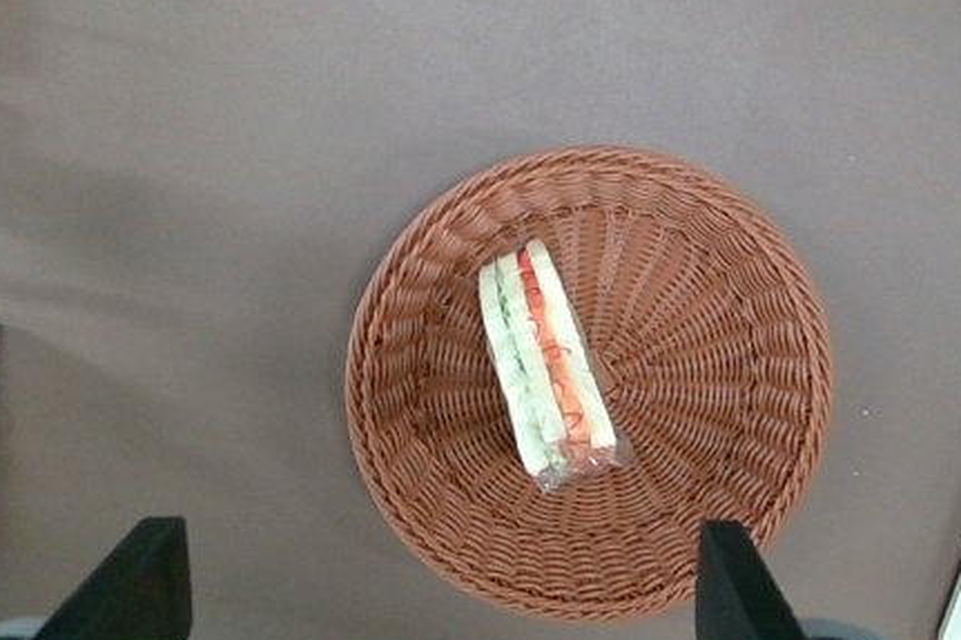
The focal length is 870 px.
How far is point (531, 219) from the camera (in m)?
0.542
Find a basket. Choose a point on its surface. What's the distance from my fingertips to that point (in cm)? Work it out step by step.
Where the fingertips would meet: pixel (450, 532), depth ~ 16.3 cm
Basket: pixel (745, 264), depth ~ 53.3 cm
Ahead = object depth - fingertip depth = 53.3 - 16.3 = 37.0 cm
Right of the fingertips ~ 15.5 cm
Down from the fingertips ~ -4.7 cm
Distance = sqrt(ahead**2 + right**2 + down**2) = sqrt(37.0**2 + 15.5**2 + (-4.7)**2) = 40.4 cm
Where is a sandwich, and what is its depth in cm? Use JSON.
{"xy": [547, 369], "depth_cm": 47.2}
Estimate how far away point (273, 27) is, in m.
0.539
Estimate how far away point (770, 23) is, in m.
0.547
